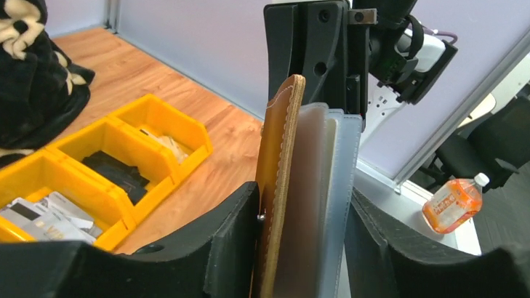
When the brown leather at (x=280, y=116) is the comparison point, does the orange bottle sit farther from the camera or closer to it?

farther

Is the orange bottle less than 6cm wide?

No.

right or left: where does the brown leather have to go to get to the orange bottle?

right

